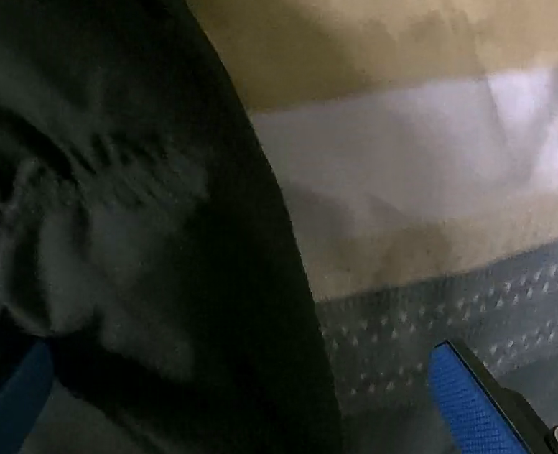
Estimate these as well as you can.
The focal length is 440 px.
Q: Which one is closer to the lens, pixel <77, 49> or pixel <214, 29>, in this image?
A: pixel <77, 49>
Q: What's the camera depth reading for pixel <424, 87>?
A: 16.2 centimeters
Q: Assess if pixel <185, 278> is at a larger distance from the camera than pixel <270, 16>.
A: no
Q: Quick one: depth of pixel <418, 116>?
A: 16.4 centimeters
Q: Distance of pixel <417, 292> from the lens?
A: 16.8 centimeters
